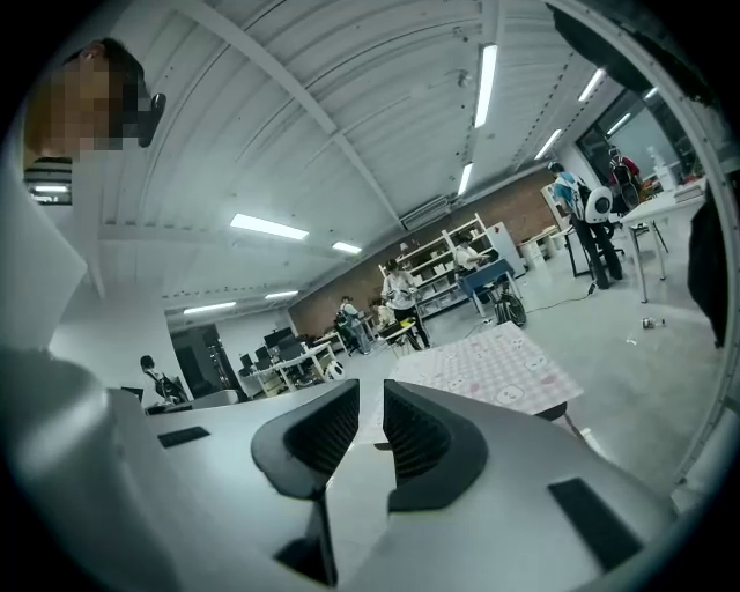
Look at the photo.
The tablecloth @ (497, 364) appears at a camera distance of 0.56 m.
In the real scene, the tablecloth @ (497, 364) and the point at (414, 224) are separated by 5.25 m, point to point.
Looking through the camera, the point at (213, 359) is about 4.07 m away.
